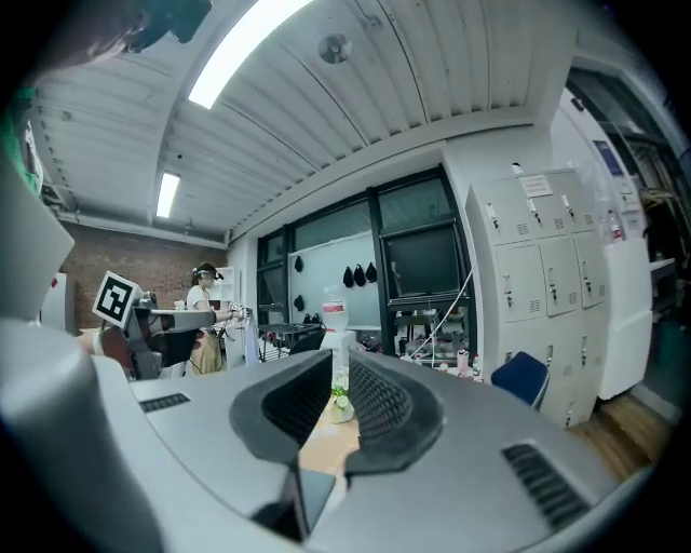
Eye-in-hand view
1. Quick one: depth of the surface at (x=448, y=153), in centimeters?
Roughly 127.7 cm.
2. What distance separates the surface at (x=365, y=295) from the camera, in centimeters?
203.9 cm from the camera.
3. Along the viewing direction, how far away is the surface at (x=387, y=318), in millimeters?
Roughly 1753 mm.
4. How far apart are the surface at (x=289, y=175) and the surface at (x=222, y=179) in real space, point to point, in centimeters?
101.6 cm or so.
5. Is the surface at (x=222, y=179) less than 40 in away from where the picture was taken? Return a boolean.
false
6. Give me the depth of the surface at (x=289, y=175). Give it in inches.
That's 82.4 in.
